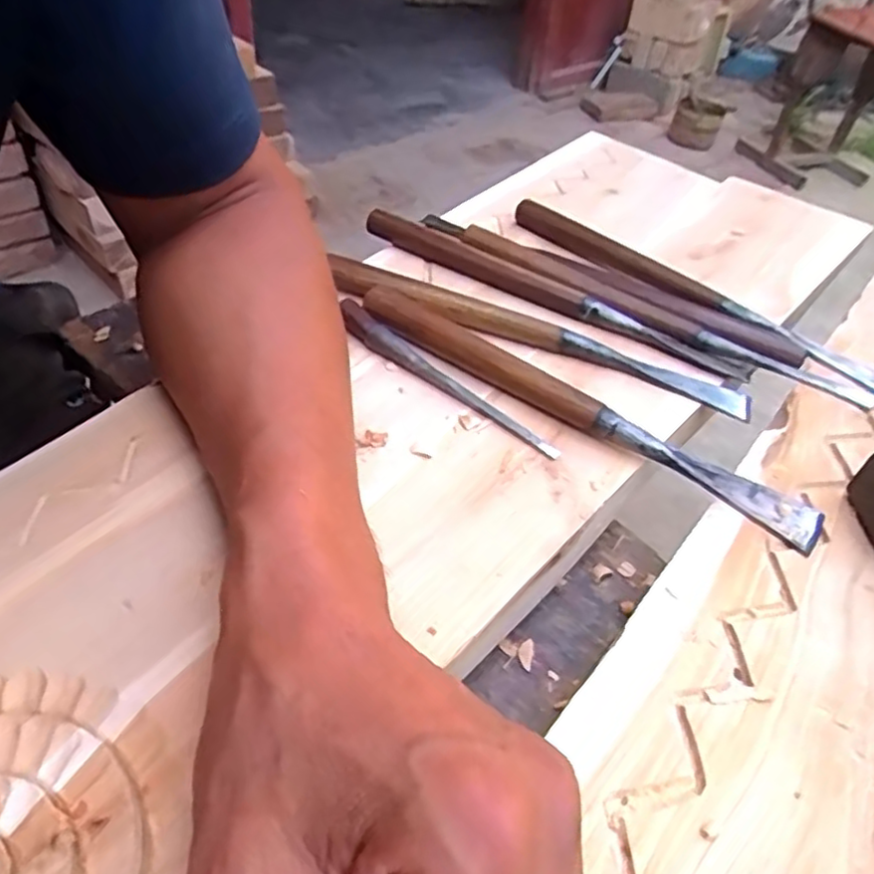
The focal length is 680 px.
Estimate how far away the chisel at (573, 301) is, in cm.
41.1
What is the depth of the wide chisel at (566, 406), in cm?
33.7
